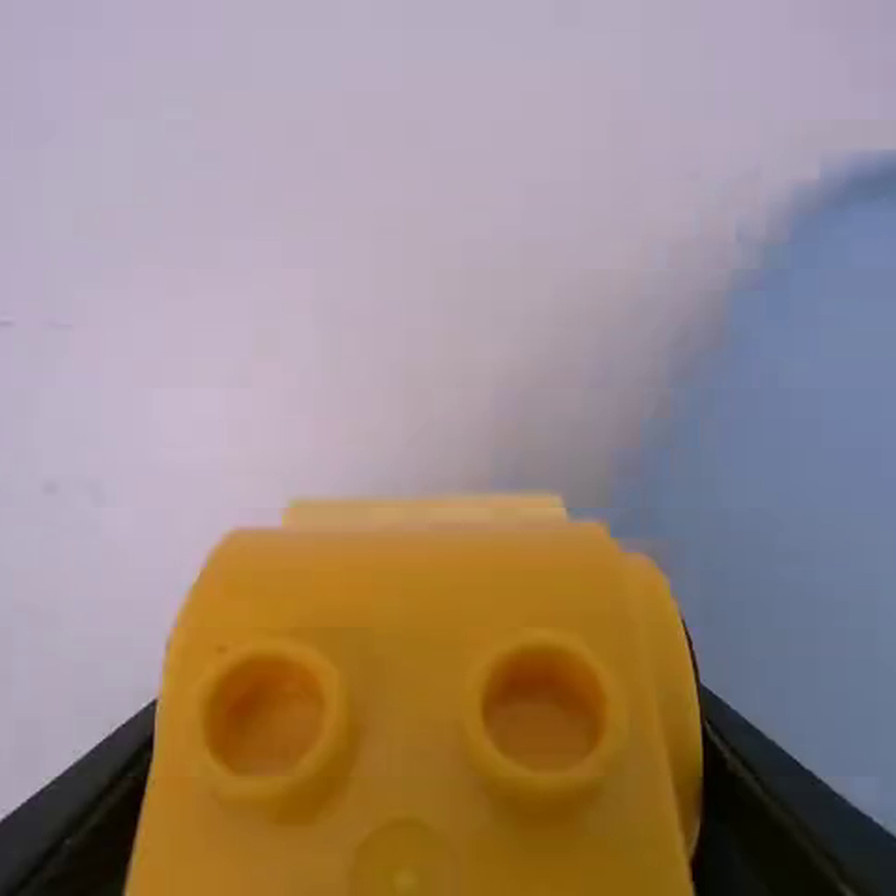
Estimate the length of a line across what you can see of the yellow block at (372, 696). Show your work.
Real size ≈ 4.9 cm
Endpoints: (161, 696), (697, 696)
Size in pixels = 697 − 161 = 536 px
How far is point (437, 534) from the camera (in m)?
0.071
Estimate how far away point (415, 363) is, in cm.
16.0
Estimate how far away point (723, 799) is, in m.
0.069
